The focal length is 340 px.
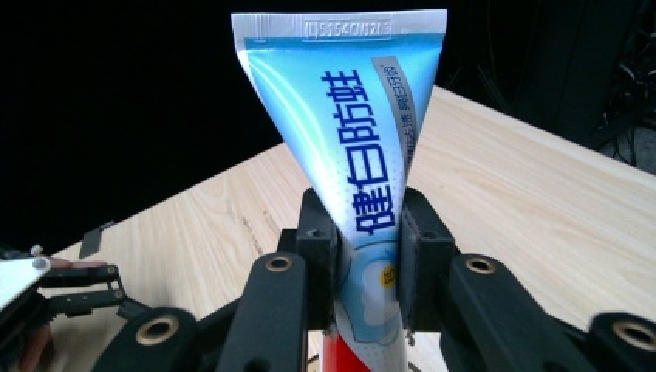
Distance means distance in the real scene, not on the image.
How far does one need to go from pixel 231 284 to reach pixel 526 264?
25.5 centimetres

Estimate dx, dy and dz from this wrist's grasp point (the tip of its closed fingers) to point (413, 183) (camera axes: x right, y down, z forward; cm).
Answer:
(8.4, -0.9, 24.8)

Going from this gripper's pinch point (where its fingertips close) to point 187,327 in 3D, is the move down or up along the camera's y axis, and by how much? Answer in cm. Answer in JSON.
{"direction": "down", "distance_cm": 1.7}

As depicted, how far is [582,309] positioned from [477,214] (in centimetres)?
10.6

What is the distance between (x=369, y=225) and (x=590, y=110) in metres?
1.318

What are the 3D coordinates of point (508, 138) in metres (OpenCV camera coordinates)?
(0.205, -0.053, 0.380)

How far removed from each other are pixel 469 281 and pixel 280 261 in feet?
0.123

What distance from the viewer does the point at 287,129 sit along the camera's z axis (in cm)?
9.1

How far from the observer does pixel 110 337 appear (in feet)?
0.999

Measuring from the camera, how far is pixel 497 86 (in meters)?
1.252

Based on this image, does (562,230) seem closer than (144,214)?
Yes

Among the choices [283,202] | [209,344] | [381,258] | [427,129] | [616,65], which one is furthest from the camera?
[616,65]

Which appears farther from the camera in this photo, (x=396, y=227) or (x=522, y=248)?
(x=522, y=248)

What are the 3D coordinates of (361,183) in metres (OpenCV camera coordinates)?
(0.008, -0.001, 0.085)

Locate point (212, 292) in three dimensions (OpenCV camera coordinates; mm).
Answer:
(-108, 100, 314)

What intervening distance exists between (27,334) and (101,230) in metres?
0.192

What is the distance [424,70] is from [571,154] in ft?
1.075

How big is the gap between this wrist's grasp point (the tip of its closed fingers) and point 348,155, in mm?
30

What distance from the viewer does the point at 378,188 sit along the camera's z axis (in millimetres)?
85

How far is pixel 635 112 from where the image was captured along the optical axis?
3.780 feet

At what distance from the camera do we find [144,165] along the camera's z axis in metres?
0.738

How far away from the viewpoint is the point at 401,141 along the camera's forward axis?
3.51 inches

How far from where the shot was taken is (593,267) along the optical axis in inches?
9.91

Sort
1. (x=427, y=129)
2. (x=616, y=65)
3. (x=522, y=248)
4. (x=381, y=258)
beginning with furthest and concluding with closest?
(x=616, y=65), (x=427, y=129), (x=522, y=248), (x=381, y=258)

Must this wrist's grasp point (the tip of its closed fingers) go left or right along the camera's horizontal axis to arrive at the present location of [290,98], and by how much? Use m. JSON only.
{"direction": "left", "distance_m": 0.019}

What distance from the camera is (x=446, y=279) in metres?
0.073

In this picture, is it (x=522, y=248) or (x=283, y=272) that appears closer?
(x=283, y=272)
